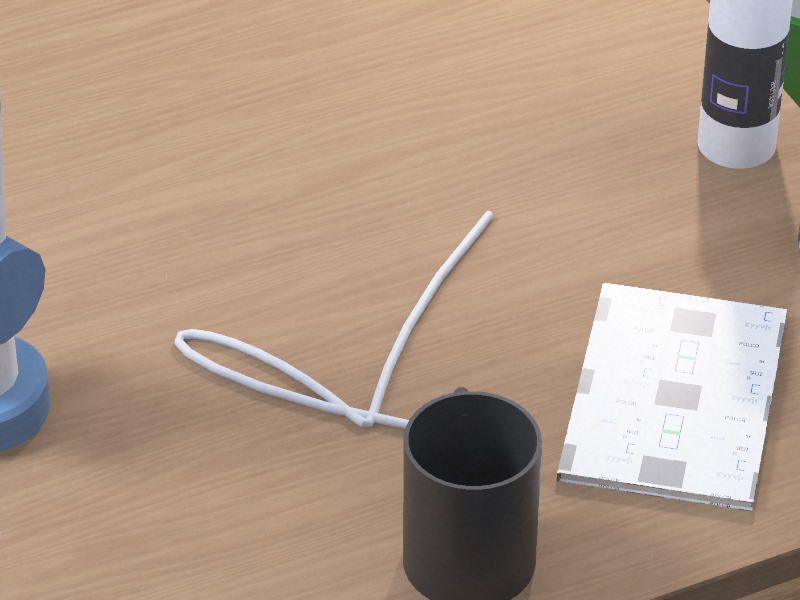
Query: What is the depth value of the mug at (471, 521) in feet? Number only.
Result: 6.4
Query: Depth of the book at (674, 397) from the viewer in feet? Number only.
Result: 7.0
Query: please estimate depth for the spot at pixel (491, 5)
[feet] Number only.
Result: 8.1
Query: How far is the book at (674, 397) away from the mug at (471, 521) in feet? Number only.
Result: 0.8
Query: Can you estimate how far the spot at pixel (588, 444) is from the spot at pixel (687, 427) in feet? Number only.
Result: 0.2
